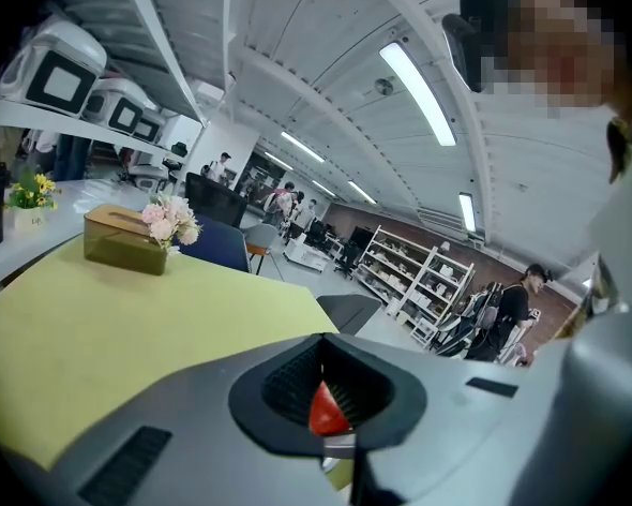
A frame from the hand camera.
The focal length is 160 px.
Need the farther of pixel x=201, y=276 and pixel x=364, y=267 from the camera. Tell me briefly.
Farther: pixel x=364, y=267
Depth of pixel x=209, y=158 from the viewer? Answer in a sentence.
It's 4.0 m away.
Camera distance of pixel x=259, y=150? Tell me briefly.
4.6 m or so.
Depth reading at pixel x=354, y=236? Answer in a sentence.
I'd say 5.2 m.
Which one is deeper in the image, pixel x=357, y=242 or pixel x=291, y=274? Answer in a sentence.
That would be pixel x=357, y=242.
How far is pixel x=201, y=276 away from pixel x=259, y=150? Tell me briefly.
roughly 5.5 m
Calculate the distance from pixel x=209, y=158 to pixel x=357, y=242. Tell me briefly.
Best guess: 5.4 m.
